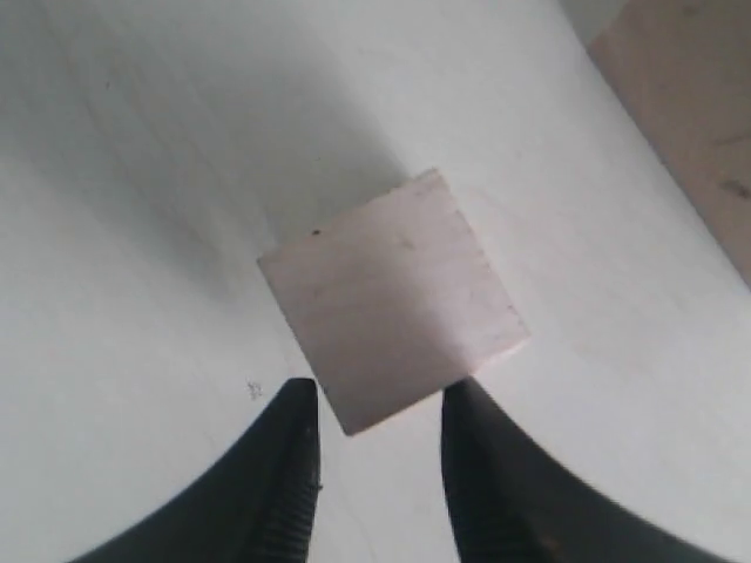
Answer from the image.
| the large pale wooden cube z distance from camera | 11 cm |
| breadth of the large pale wooden cube | 4 cm |
